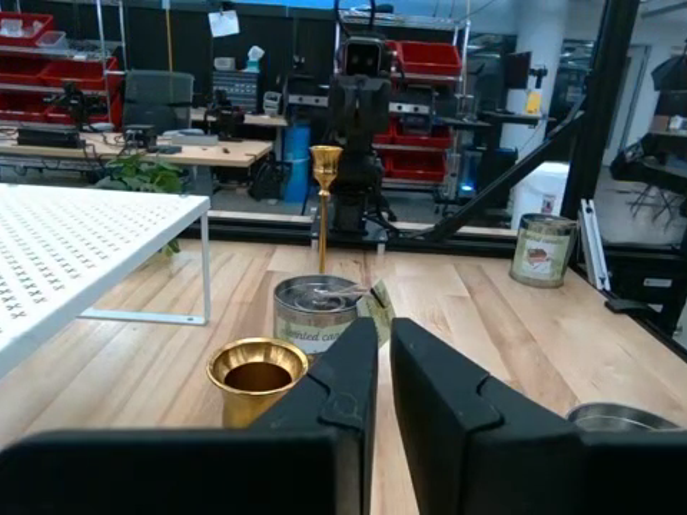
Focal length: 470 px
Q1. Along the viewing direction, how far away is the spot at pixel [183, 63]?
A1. It's about 4.492 m away.

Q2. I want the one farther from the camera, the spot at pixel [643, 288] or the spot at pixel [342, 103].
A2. I think the spot at pixel [643, 288].

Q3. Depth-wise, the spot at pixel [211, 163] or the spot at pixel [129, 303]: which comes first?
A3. The spot at pixel [129, 303] is in front.

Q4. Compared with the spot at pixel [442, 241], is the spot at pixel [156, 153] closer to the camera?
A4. No.

